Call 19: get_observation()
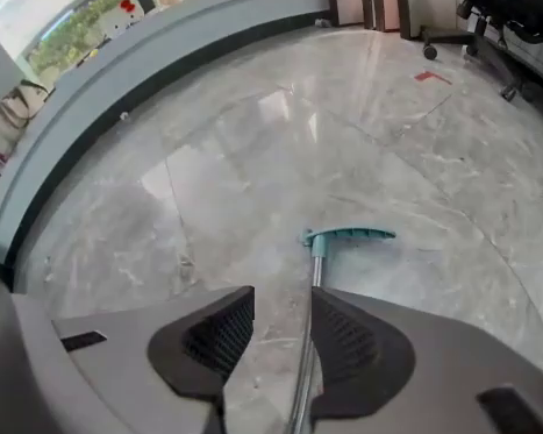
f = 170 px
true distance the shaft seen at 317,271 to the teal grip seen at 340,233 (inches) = 2
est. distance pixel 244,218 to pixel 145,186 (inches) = 13
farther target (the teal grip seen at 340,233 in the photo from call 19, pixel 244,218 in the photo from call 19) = pixel 244,218 in the photo from call 19
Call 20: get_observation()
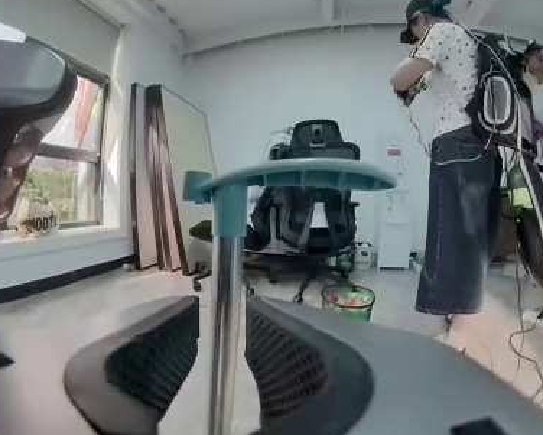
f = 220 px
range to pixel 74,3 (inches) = 38
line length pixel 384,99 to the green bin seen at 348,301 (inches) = 91
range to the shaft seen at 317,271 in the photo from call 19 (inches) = 9
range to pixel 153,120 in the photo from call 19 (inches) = 24
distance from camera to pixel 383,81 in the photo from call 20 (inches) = 88
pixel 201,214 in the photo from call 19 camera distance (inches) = 13
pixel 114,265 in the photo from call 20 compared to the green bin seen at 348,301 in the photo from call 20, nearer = green bin seen at 348,301 in the photo from call 20
